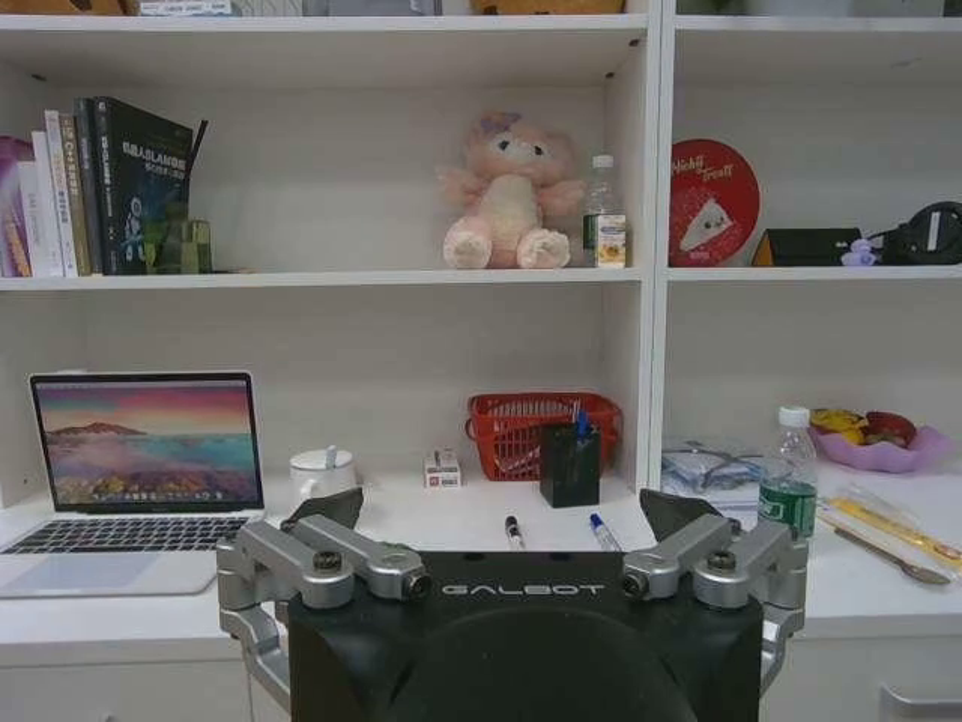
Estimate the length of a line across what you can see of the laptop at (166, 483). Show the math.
Physical size ≈ 30.4 cm
Edge pixels: (49, 486), (261, 481)
Size in pixels = √((261 − 49)² + (486 − 481)²) = 212 px
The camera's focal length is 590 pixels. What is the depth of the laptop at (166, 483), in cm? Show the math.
Distance from the camera = focal length × physical size ÷ size in pixels = 590 × 30.4 ÷ 212 = 84.6 cm
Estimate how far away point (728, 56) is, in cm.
91.3
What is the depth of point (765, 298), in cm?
112.4
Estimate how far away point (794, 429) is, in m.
0.692
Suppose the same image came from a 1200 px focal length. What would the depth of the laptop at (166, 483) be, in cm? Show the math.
Distance from the camera = focal length × physical size ÷ size in pixels = 1200 × 30.4 ÷ 212 = 172.1 cm
